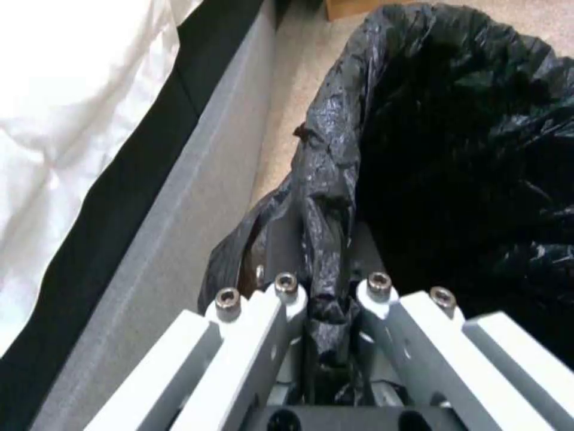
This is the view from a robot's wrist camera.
> Tell me if point column 281, row 245 is farther away than point column 76, row 82.
no
> Point column 494, row 76 — depth? Answer in meters. Tell me briefly.
About 0.156 m.
> the depth at point column 56, row 240? Answer in meters. Tell me briefly.
Approximately 0.283 m.
> From the camera's viewpoint, is point column 19, row 158 closer in than point column 446, row 59?
no
> does point column 79, row 53 exceed 0.5 m in distance from the camera
no
